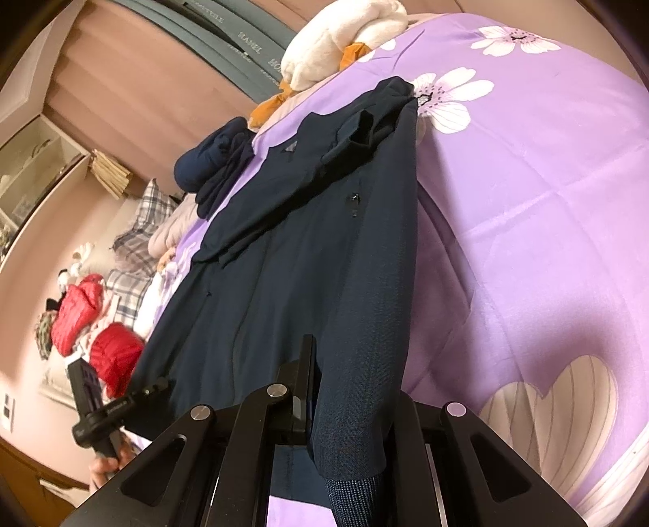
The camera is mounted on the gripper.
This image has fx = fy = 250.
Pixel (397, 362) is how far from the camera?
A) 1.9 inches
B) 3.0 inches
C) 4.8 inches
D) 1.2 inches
B)
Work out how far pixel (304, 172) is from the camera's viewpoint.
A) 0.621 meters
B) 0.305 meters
B)
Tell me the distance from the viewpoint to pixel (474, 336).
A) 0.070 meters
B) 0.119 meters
B)
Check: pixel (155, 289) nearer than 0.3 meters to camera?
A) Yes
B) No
B)
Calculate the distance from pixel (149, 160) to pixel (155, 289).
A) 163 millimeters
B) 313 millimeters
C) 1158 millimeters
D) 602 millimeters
C)
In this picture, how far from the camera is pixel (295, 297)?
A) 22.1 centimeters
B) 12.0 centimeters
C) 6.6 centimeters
A)
